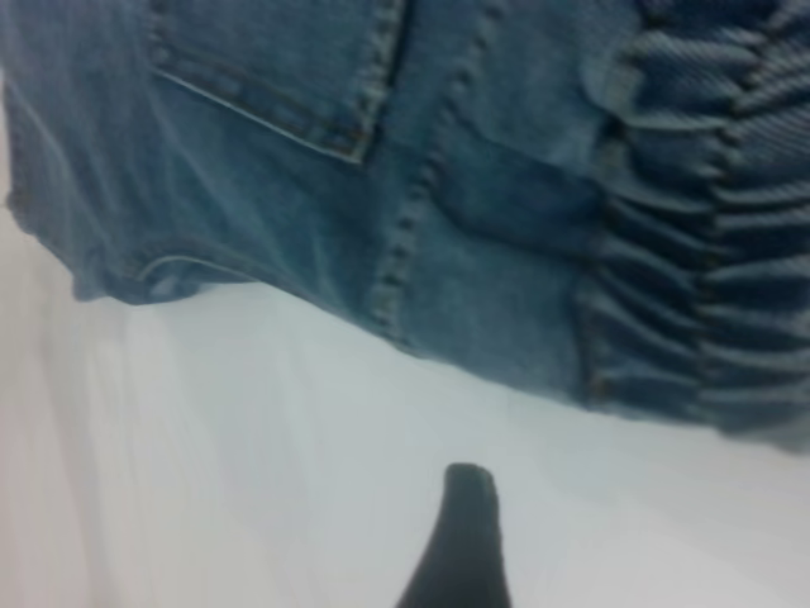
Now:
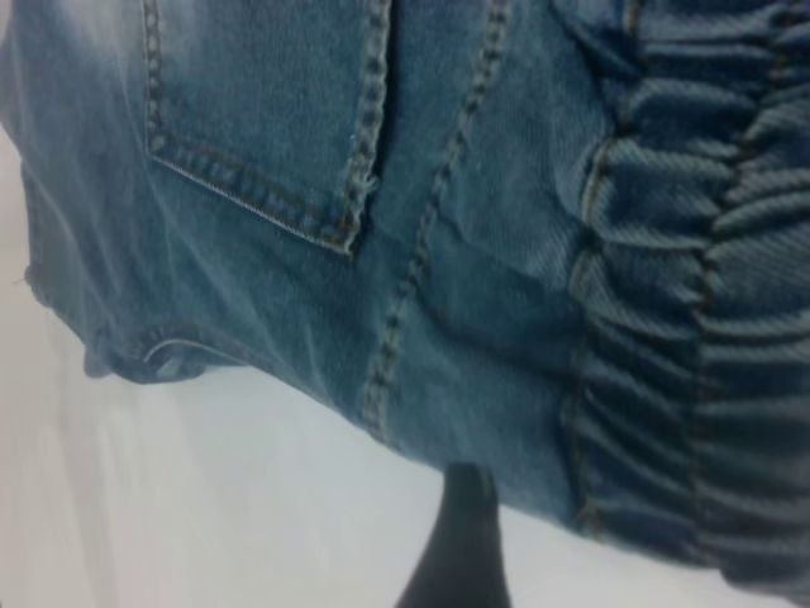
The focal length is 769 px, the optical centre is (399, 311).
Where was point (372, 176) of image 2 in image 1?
[384, 87]
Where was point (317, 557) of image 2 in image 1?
[311, 463]
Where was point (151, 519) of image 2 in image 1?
[140, 440]
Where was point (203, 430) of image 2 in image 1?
[196, 348]
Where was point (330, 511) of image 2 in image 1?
[326, 417]
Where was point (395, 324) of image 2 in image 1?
[408, 226]
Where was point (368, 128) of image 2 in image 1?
[382, 37]
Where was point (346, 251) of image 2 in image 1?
[355, 160]
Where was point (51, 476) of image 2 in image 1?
[34, 405]
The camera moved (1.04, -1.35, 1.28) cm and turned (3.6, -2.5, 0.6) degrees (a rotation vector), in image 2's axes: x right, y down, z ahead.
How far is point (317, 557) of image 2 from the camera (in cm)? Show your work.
Same point in image 1: (311, 463)
Lens distortion: small
With the camera's turn undone = (311, 463) rotated by (-3.6, 2.5, -0.6) degrees = (346, 514)
Shift in y = 514 − 557 = -43 px
Pixels from centre = 514 − 311 = 203 px
Depth = (focal length × move down − pixels from centre × move ahead) ÷ shift = (769 × (-1.35) − 203 × 1.28) ÷ (-43) = (-1038.15 − 259.84) ÷ (-43) = -1297.99 ÷ (-43) = 30.2 cm
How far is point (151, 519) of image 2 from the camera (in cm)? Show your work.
Same point in image 1: (140, 440)
Lens distortion: small
With the camera's turn undone = (140, 440) rotated by (-3.6, 2.5, -0.6) degrees = (175, 491)
Shift in y = 491 − 519 = -28 px
Pixels from centre = 491 − 311 = 180 px
Depth = (focal length × move down − pixels from centre × move ahead) ÷ shift = (769 × (-1.35) − 180 × 1.28) ÷ (-28) = (-1038.15 − 230.4) ÷ (-28) = -1268.55 ÷ (-28) = 45.3 cm
